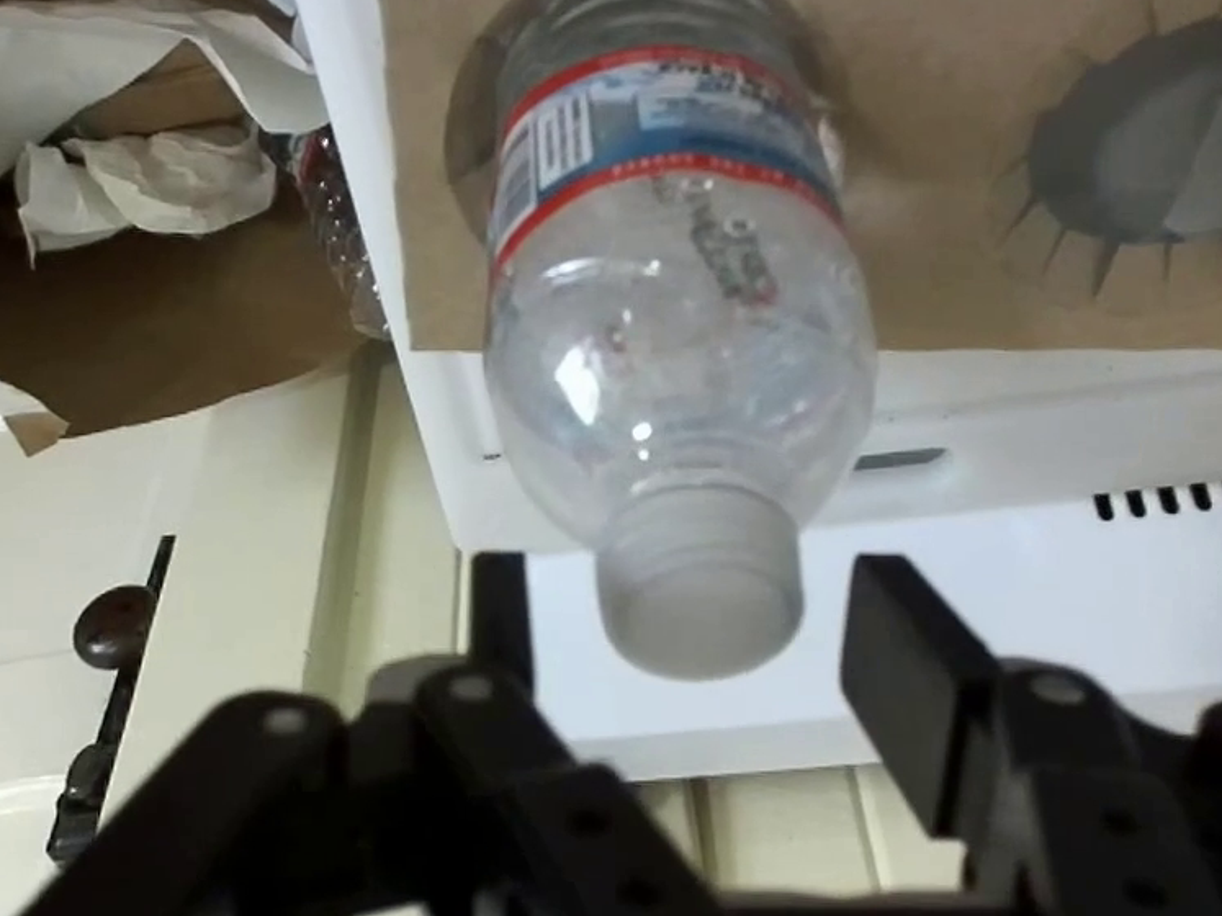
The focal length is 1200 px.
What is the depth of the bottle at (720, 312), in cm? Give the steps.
Physical span ~ 5.8 cm
Edge pixels: (487, 317), (870, 309)
Apparent span = sqrt((870 - 487)**2 + (317 - 309)**2) = 383 px
Depth = focal length * physical span / apparent span = 1200 * 5.8 / 383 = 18.2 cm
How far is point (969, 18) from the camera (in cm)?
22.3
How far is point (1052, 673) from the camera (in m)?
0.128
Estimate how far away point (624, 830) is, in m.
0.095
